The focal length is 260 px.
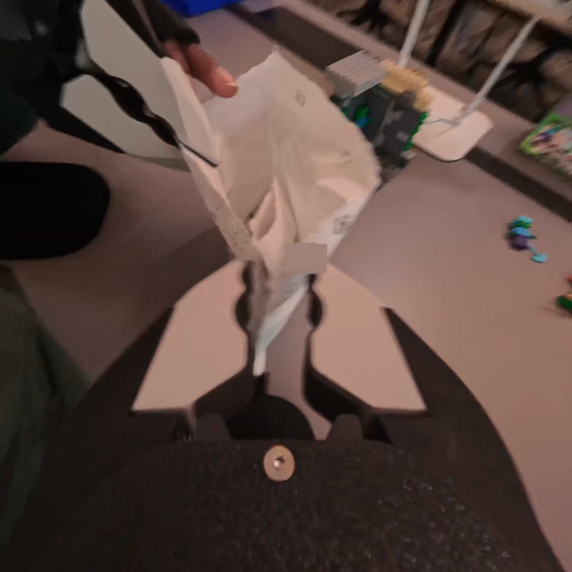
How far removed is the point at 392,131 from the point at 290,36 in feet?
1.215

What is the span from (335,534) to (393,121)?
43.1 cm

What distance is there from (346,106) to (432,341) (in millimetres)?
304

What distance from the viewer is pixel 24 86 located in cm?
14.5

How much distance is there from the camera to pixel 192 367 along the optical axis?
7.2 cm

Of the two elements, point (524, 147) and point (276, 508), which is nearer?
point (276, 508)

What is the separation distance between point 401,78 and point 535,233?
10.52 inches

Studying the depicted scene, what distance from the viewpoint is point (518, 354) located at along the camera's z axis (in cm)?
28.2

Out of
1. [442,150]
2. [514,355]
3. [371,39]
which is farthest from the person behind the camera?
[371,39]

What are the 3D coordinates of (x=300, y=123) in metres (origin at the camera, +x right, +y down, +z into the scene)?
(0.008, -0.103, 0.164)

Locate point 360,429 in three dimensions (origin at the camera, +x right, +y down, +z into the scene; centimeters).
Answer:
(1.6, 3.1, 6.0)

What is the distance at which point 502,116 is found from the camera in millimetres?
478

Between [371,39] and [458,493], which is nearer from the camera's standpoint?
[458,493]

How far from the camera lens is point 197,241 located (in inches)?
11.66

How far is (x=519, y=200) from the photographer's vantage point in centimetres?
38.4

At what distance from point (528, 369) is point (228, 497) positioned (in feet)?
1.128

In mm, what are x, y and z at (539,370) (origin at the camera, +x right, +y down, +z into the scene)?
(253, 84, 276)

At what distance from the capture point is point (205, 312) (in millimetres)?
91

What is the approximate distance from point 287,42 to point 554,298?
631 millimetres

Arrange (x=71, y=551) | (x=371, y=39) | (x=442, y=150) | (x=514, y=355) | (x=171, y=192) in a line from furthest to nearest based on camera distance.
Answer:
(x=371, y=39) → (x=442, y=150) → (x=171, y=192) → (x=514, y=355) → (x=71, y=551)

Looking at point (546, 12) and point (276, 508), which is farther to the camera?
point (546, 12)

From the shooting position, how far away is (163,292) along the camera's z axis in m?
0.266

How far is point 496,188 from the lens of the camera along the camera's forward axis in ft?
1.281
